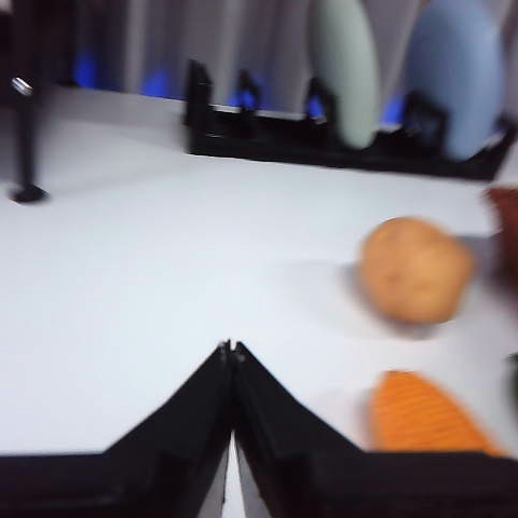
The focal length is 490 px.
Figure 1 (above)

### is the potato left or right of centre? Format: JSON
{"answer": "right"}

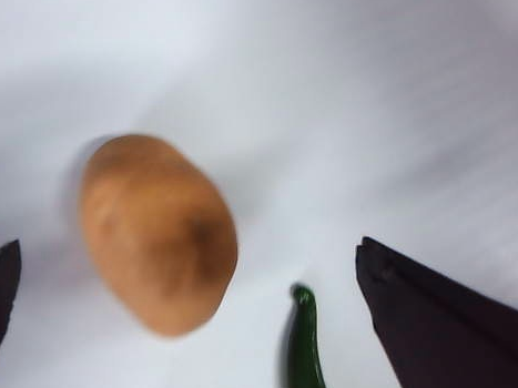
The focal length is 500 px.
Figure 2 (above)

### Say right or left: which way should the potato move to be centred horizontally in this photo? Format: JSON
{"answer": "right"}

